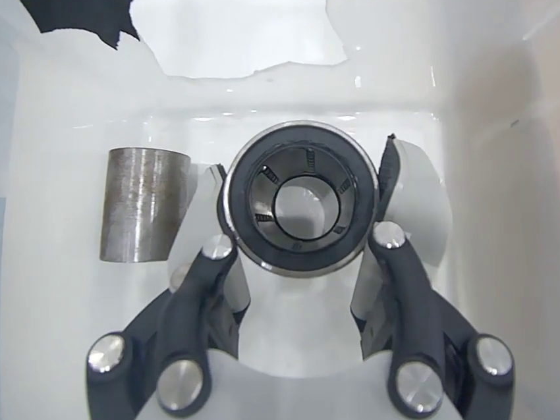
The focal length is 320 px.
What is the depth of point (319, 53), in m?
0.184
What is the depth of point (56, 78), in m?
0.122
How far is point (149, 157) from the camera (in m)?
0.140
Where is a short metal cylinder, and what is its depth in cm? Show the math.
Location: (144, 206)
Opposite edges: (139, 261), (150, 148)
Apparent span = √((150 − 139)² + (261 − 148)²) = 114 px
Physical span ≈ 5.0 cm
Depth = focal length × physical span / apparent span = 320 × 5.0 / 114 = 14.0 cm
